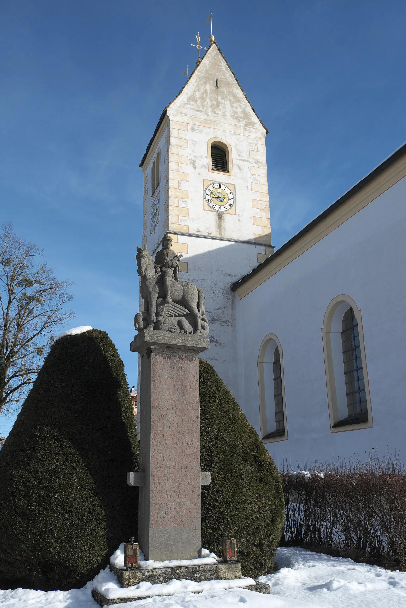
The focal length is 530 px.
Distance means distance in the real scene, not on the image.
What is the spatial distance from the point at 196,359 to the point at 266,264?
10.5m

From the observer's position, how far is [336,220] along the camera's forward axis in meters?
14.0

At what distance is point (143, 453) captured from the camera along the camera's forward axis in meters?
6.83

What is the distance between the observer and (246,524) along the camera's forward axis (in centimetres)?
688

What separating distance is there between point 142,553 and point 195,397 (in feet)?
6.64

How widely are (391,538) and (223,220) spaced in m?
16.0

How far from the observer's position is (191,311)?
7812mm

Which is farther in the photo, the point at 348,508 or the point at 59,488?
the point at 348,508

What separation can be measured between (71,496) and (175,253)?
3765mm

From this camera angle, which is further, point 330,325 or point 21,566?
point 330,325

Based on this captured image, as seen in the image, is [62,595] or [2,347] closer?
[62,595]

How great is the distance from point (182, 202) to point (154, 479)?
16121mm

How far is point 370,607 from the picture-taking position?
549cm

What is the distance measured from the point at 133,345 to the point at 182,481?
1990 mm

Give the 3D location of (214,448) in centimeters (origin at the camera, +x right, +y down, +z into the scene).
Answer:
(17, 204, 741)

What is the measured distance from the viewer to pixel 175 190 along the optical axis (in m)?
21.5

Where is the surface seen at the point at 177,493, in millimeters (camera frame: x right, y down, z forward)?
(-325, 2393, 6613)

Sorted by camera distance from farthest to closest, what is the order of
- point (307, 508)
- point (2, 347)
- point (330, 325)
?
point (2, 347), point (330, 325), point (307, 508)

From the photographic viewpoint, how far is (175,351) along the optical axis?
725 centimetres

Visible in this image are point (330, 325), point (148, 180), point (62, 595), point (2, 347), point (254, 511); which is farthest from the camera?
point (148, 180)

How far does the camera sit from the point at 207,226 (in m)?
21.2

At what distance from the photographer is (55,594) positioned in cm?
573

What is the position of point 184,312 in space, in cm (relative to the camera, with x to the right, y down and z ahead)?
(-28, 13, 776)
